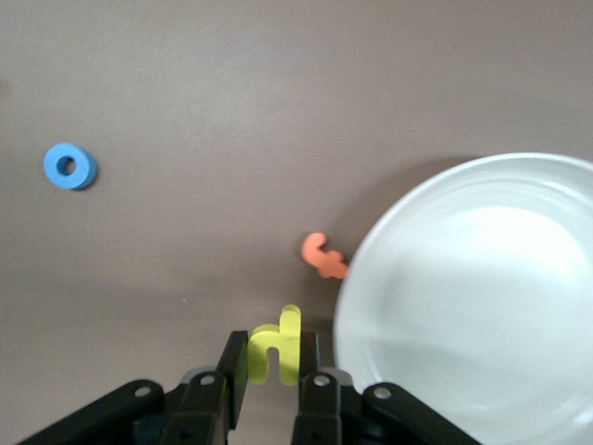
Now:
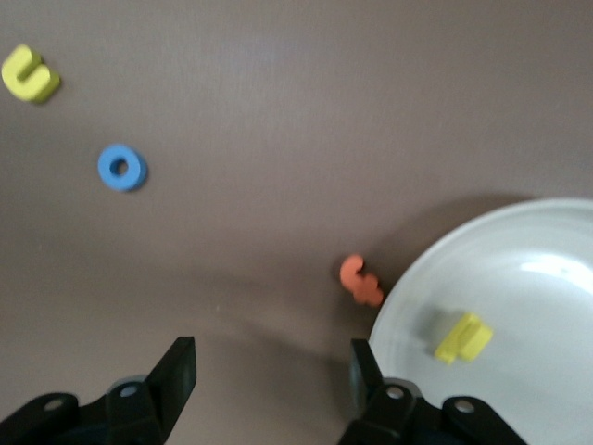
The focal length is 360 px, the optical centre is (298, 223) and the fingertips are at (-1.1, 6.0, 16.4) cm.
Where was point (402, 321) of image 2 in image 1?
[361, 299]
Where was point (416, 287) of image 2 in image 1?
[372, 261]
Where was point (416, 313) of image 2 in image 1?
[374, 288]
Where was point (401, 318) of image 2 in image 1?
[360, 296]
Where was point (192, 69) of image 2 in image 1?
[134, 60]
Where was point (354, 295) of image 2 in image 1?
[319, 271]
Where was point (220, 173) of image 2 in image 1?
[172, 164]
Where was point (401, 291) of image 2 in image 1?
[357, 268]
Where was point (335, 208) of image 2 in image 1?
[293, 185]
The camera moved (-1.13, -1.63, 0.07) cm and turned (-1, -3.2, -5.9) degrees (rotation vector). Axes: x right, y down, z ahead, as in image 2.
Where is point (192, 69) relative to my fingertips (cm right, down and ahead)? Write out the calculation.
Same point in image 1: (134, 60)
Lens distortion: small
Without the rotation = (134, 60) rotated by (1, 3.2, 5.9) degrees = (174, 41)
Parallax in y = 41 - 69 = -28 px
Pixels from centre = 41 - 223 = -182 px
Depth = (focal length · move down - pixels from centre · move ahead) / parallax = (360 · (-1.63) - (-182) · 0.07) / (-28) = (-586.8 - (-12.74)) / (-28) = -574.06 / (-28) = 20.5 cm
Right of the camera = (x - centre x) · depth / focal length = (192 - 298) · 20.5 / 360 = -6.0 cm
Down from the camera = (y - centre y) · depth / focal length = (69 - 223) · 20.5 / 360 = -8.8 cm
From the fingertips = (right, down, depth) - fingertips = (-6.0, -8.8, 20.5) - (-1.1, 6.0, 16.4) = (-4.9, -14.8, 4.1) cm
Between the fingers? no
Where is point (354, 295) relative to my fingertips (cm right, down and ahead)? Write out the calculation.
Same point in image 1: (319, 271)
Lens distortion: small
Without the rotation = (319, 271) rotated by (1, 3.2, 5.9) degrees = (334, 268)
Parallax in y = 268 - 295 = -27 px
Pixels from centre = 268 - 223 = 45 px
Depth = (focal length · move down - pixels from centre · move ahead) / parallax = (360 · (-1.63) - 45 · 0.07) / (-27) = (-586.8 - 3.15) / (-27) = -589.95 / (-27) = 21.9 cm
Right of the camera = (x - centre x) · depth / focal length = (354 - 298) · 21.9 / 360 = 3.4 cm
Down from the camera = (y - centre y) · depth / focal length = (295 - 223) · 21.9 / 360 = 4.4 cm
From the fingertips = (right, down, depth) - fingertips = (3.4, 4.4, 21.9) - (-1.1, 6.0, 16.4) = (4.5, -1.6, 5.5) cm
Between the fingers? no
